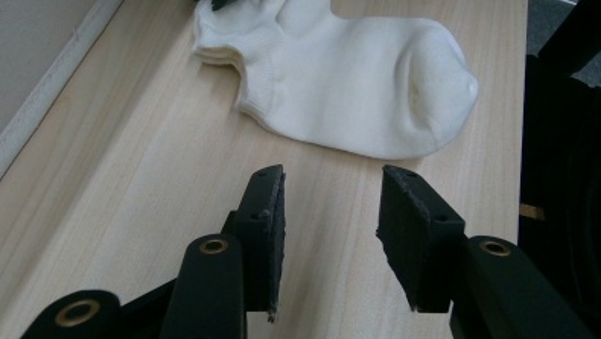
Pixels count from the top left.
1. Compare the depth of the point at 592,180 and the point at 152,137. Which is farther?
the point at 592,180
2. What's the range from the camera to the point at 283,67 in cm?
18.4 centimeters
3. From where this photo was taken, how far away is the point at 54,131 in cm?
16.0 centimeters
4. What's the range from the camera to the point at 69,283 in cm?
13.9 centimeters
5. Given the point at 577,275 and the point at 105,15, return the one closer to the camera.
the point at 105,15
